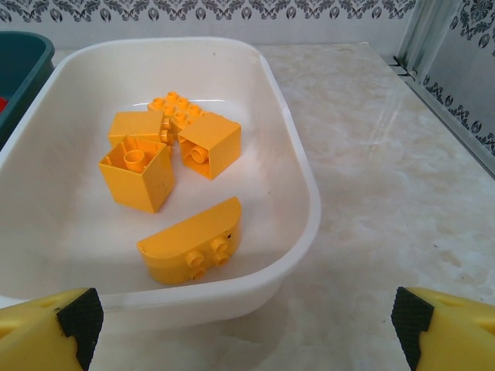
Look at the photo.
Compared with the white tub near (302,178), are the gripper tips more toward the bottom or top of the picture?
The gripper tips are nearer the bottom of the picture than the white tub near (302,178).
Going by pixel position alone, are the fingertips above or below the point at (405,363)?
In the image, the fingertips are above the point at (405,363).
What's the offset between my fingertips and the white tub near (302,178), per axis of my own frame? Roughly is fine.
Right 1 inch, up 0 inches and forward 3 inches.
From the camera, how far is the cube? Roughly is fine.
~8 inches.
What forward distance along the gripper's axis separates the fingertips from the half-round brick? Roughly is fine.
~3 inches.
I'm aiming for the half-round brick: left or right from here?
Left.
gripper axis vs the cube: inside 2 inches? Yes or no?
No.
